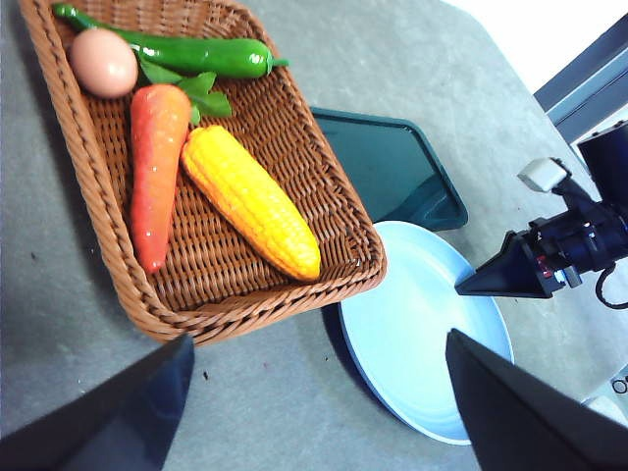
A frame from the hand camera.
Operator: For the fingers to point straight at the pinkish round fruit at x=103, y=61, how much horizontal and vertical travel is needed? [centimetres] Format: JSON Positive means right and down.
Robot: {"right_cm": -15.1, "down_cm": -7.6}
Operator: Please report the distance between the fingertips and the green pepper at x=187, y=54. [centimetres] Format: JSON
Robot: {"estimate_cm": 32.0}
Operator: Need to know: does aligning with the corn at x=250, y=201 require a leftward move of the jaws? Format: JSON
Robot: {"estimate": true}
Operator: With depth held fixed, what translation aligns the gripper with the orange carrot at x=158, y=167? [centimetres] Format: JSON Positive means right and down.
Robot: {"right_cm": -10.9, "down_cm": -1.0}
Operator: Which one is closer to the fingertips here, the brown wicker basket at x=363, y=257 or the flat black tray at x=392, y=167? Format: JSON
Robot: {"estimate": "brown wicker basket"}
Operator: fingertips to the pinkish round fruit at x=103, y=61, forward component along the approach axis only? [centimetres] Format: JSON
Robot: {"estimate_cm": 22.5}
